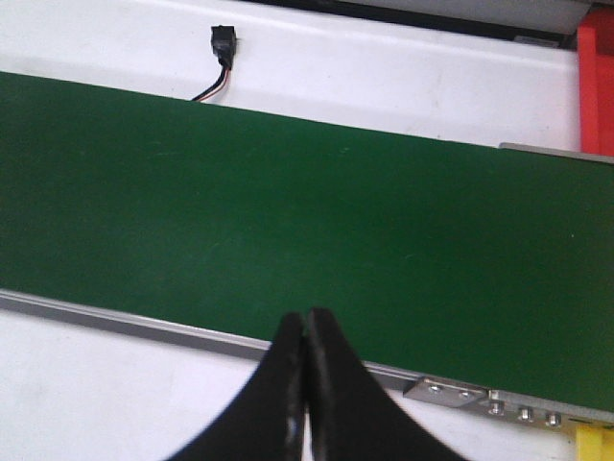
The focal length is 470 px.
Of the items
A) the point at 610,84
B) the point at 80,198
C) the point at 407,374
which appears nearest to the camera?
the point at 407,374

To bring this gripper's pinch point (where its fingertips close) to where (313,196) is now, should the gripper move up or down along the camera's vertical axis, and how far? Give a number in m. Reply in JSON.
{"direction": "up", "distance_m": 0.046}

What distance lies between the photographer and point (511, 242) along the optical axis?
273mm

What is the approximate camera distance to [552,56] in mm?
420

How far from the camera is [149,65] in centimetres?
42.5

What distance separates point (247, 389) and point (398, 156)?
0.784 feet

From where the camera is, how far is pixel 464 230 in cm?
27.7

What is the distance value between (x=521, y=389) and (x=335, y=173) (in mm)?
154

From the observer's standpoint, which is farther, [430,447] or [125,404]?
[125,404]

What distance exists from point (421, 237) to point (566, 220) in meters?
0.085

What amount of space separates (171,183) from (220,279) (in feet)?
0.232

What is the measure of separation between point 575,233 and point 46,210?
12.25 inches

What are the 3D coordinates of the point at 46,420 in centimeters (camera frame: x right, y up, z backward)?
(-16.3, -12.7, -30.2)

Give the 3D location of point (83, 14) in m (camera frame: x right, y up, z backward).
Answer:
(-0.210, 0.194, -0.454)

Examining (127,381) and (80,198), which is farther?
(127,381)

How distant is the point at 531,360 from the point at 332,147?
164 mm

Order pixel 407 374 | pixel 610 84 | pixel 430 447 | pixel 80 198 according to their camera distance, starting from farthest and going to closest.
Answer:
pixel 610 84 > pixel 80 198 > pixel 407 374 > pixel 430 447

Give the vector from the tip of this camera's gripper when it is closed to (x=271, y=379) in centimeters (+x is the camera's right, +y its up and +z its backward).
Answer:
(-0.9, 0.4, 3.5)

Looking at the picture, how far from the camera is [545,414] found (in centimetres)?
24.0

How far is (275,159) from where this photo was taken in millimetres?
298

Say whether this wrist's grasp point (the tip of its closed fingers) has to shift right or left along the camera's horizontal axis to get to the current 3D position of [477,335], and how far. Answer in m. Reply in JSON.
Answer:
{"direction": "right", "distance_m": 0.088}

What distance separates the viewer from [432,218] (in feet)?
0.918

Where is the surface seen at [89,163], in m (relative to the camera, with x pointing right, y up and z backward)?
(-0.135, 0.035, -0.300)

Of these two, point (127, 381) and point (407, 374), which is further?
point (127, 381)

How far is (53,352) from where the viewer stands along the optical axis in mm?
320

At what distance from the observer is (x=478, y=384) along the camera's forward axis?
0.240 m

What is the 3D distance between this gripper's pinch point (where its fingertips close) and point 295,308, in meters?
0.143
